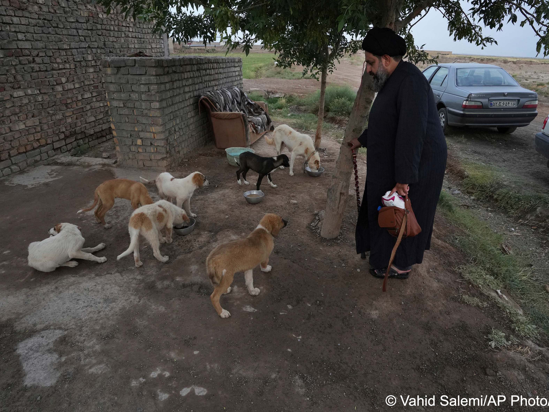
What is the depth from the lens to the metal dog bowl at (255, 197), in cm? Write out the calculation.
Opposite edges: (243, 195), (264, 194)
True size across the line of sight: about 32.7 cm
Size in pixels = sqrt((264 - 243)^2 + (195 - 194)^2) = 21 px
Focal length: about 330 px
Distance = focal length * true size / size in pixels = 330 * 32.7 / 21 = 513.9 cm
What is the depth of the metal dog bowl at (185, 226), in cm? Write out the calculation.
Opposite edges: (173, 231), (195, 220)
True size across the line of sight: about 31.0 cm
Size in pixels = sqrt((195 - 173)^2 + (231 - 220)^2) = 25 px
Distance = focal length * true size / size in pixels = 330 * 31.0 / 25 = 409.2 cm
